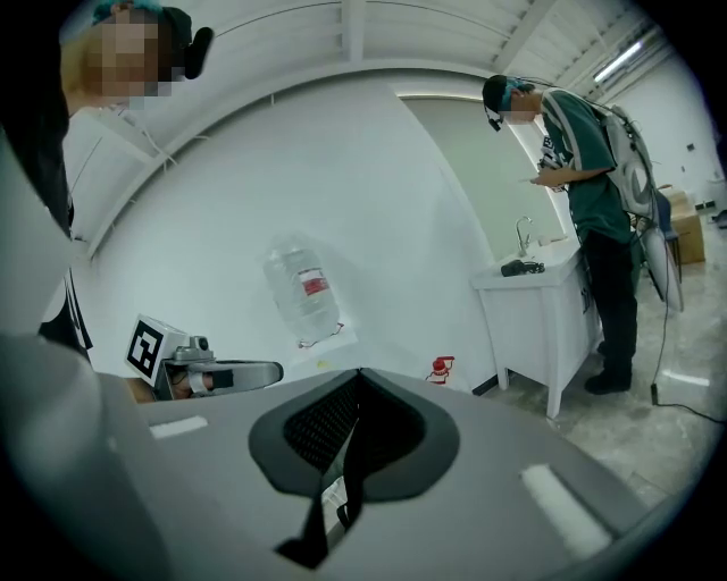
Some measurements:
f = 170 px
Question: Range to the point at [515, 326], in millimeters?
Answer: approx. 733 millimeters

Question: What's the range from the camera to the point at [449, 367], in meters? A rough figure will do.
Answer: approx. 0.81 meters

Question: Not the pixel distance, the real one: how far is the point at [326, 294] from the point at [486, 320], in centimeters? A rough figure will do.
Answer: approx. 99 centimeters

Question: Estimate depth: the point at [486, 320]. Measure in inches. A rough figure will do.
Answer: approx. 37 inches

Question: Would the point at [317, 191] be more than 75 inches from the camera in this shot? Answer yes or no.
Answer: no

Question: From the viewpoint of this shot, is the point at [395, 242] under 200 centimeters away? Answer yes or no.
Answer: yes

